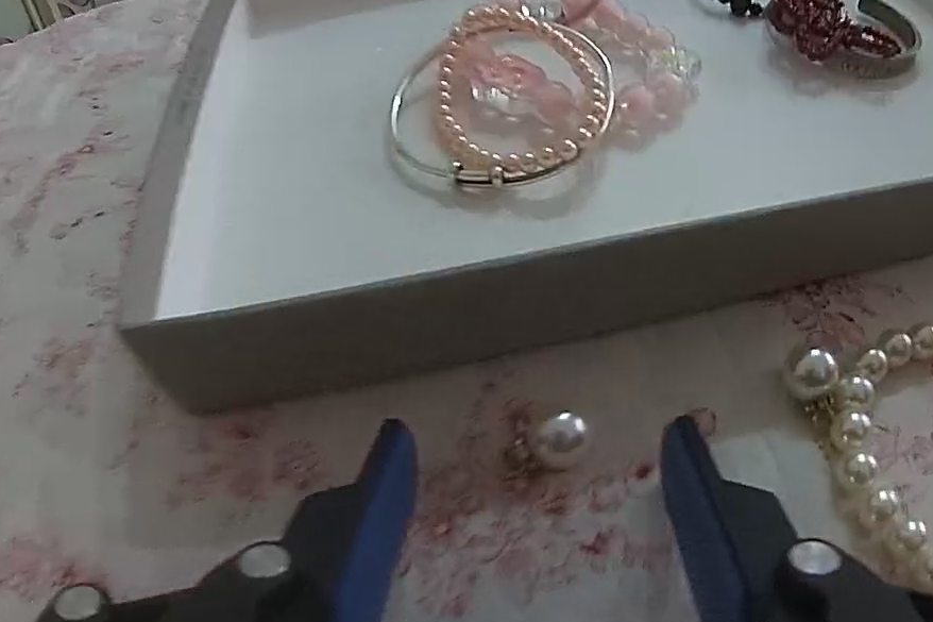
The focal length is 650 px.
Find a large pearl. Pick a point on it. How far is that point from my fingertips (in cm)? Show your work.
Where the fingertips would meet: at (539, 447), depth: about 13.1 cm
Large pearl: at (557, 439), depth: about 12.5 cm
Forward = object depth - fingertip depth = 12.5 - 13.1 = -0.6 cm
Right of the fingertips: about 0.3 cm
Down from the fingertips: about -0.3 cm
Straight-line distance = sqrt(forward^2 + right^2 + down^2) = sqrt((-0.6)^2 + 0.3^2 + (-0.3)^2) = 0.7 cm
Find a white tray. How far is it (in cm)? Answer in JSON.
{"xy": [291, 262], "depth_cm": 16.6}
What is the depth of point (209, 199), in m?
0.176
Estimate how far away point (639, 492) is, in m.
0.126
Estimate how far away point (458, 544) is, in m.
0.120
